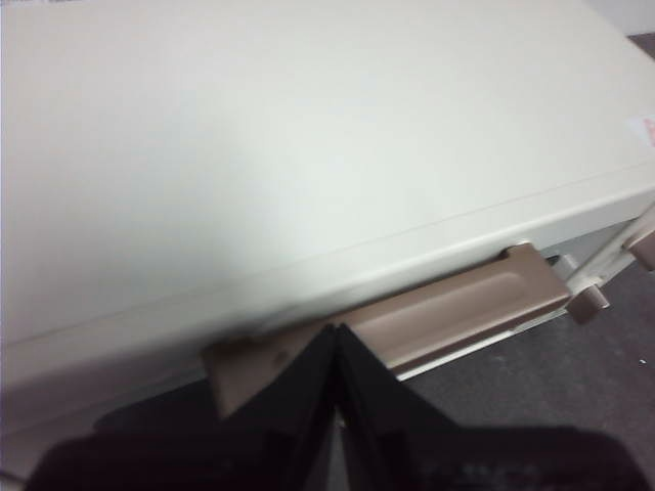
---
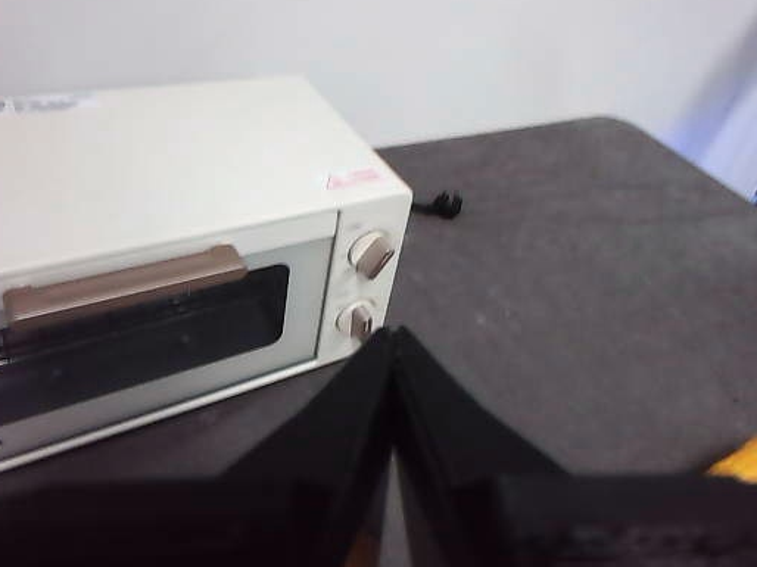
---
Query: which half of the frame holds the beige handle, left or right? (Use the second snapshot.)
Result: Left.
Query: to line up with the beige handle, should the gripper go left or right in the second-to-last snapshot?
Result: Right.
